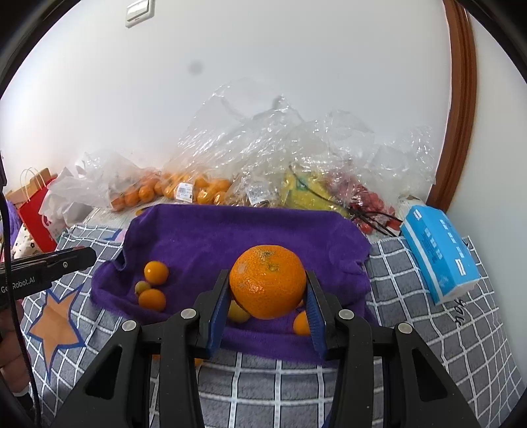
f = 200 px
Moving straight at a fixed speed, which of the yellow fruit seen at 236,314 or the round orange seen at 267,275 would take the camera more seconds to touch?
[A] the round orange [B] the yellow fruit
[B] the yellow fruit
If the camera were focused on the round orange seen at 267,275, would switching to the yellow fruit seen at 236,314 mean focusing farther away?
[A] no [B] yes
[B] yes
